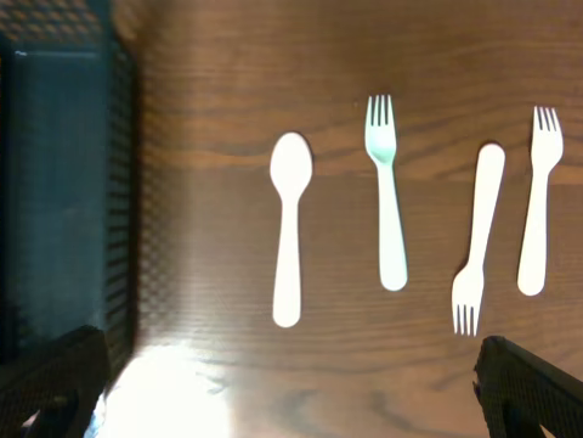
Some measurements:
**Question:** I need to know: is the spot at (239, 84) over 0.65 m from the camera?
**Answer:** No

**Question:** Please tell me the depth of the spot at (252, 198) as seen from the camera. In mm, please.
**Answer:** 327 mm, roughly.

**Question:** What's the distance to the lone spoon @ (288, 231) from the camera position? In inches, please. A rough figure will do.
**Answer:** The lone spoon @ (288, 231) sits about 13 in away.

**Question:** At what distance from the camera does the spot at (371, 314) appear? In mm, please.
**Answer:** That's 331 mm.

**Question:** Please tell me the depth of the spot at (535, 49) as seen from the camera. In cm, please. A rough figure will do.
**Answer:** The spot at (535, 49) sits about 33 cm away.

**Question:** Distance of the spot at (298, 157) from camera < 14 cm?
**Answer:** No

